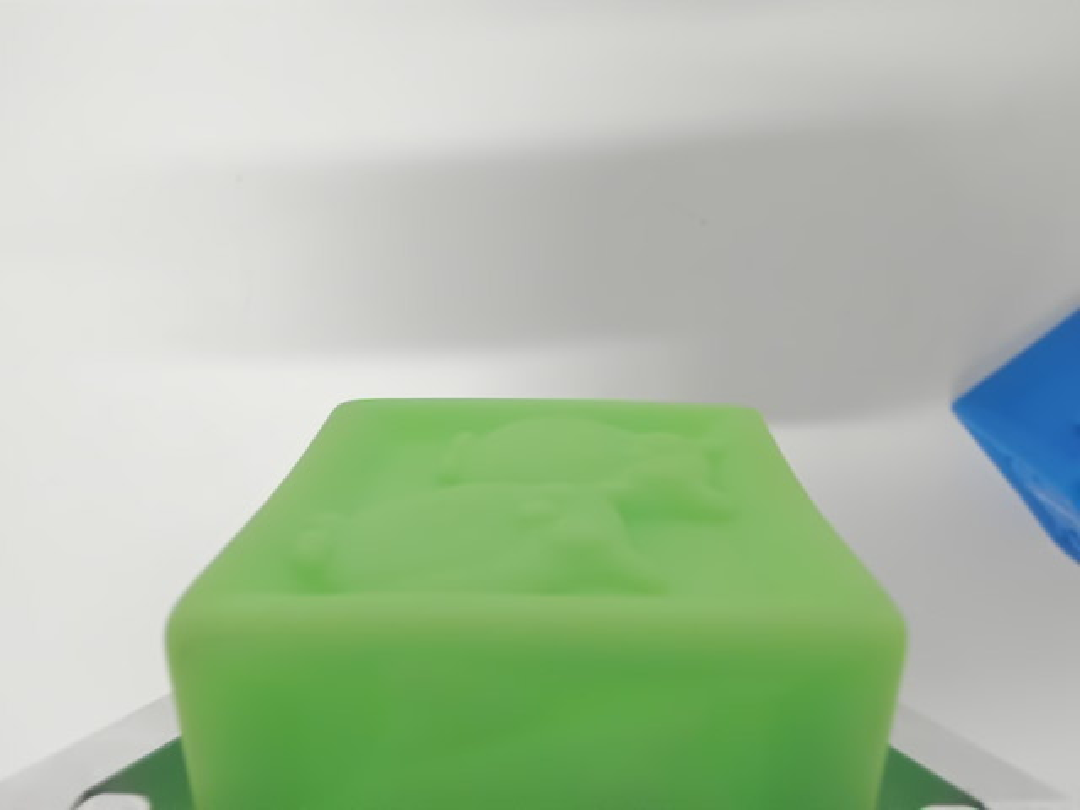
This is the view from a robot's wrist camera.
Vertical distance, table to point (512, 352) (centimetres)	0.0
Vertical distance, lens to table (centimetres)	21.1
